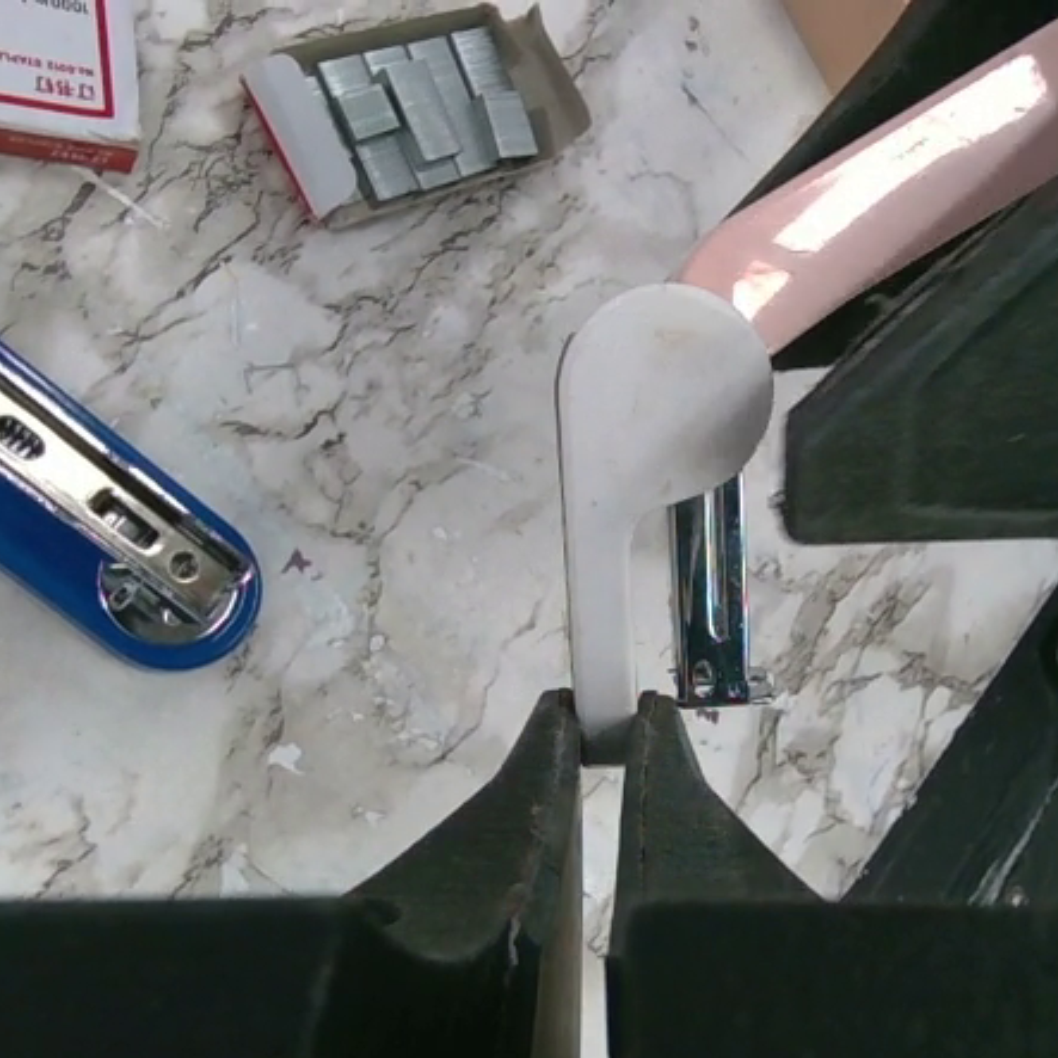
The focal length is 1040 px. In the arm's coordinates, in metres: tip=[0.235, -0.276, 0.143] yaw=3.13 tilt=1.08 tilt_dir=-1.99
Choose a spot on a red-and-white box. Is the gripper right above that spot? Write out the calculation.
Red-and-white box: pixel (3, 77)
Spot straight below the gripper: (312, 694)
Offset right in the picture ≈ -0.071 m
Offset up in the picture ≈ 0.121 m
Picture right, in the arm's axes = (cos(yaw), sin(yaw)) = (cos(3.13), sin(3.13)) = (-1.000, 0.012)
Picture up, in the arm's axes = (-sin(yaw), cos(yaw)) = (-0.012, -1.000)
Move = offset right × picture right + offset up × picture up = -0.071 × (-1.000, 0.012) + 0.121 × (-0.012, -1.000) = (0.070, -0.122) m
Target = tip + move = (0.235, -0.276) + (0.070, -0.122) = (0.305, -0.398) m
Length of the move = √(0.070² + (-0.122)²) = 0.141 m
Lined up (within 0.02 m)? 0.141 ≥ 0.02, so no
